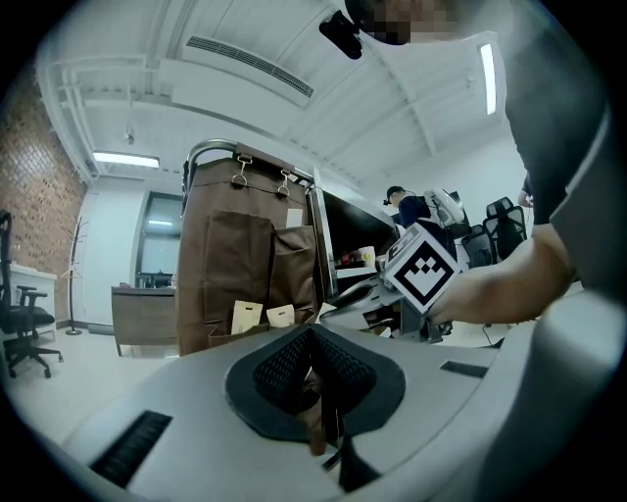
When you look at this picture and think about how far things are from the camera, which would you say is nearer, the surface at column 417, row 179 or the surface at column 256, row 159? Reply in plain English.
The surface at column 256, row 159 is closer.
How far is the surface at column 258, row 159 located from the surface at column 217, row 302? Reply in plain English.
It comes to 11.8 inches.
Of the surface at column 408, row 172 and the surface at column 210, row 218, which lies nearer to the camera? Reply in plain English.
The surface at column 210, row 218 is nearer.
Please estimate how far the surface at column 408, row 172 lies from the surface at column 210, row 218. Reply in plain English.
Estimated: 140.4 inches.
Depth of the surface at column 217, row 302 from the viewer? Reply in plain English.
Approximately 8.4 inches.
